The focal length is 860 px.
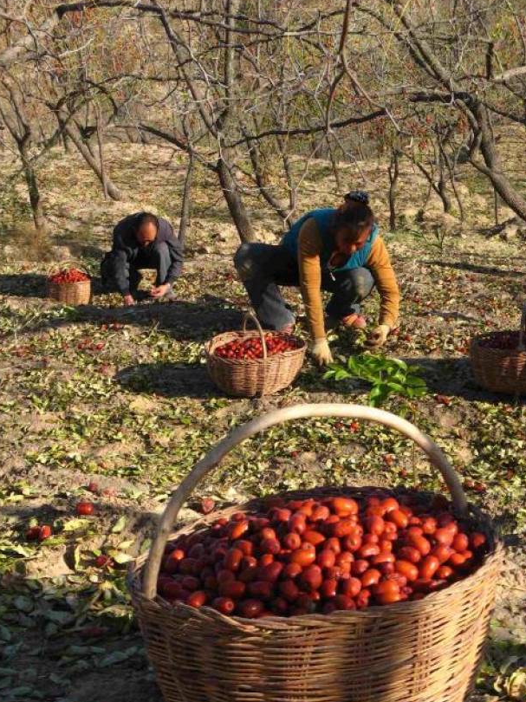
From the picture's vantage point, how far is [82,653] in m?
2.98

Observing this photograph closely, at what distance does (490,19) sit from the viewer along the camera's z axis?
10529 millimetres

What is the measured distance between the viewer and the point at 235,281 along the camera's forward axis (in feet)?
28.0

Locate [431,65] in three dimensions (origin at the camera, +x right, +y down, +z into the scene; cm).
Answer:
(118, -201, 604)

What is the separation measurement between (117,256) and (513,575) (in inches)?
205

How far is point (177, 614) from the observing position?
209 cm

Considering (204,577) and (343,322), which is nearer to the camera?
(204,577)

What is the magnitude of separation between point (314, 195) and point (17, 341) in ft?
26.7

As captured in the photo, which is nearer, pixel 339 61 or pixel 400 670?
pixel 400 670

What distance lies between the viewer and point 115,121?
40.1 ft

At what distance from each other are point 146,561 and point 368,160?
16.5 m

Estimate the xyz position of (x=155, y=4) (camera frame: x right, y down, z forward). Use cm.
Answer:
(-79, -256, 632)

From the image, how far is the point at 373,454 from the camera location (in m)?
4.65

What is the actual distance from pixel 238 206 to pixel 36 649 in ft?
19.2

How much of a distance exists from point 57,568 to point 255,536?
4.67ft

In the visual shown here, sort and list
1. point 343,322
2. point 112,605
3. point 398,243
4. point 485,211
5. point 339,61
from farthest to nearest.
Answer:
point 485,211 > point 398,243 > point 343,322 > point 339,61 > point 112,605

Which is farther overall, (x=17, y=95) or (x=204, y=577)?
(x=17, y=95)

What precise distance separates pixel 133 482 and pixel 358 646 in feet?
8.09

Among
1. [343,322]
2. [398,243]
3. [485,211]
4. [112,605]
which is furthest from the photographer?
[485,211]

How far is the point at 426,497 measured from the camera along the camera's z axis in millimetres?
2791

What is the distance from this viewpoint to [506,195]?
7.41 meters

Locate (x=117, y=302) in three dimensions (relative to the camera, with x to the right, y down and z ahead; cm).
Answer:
(-137, -45, 805)

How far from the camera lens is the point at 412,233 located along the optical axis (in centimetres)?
1197
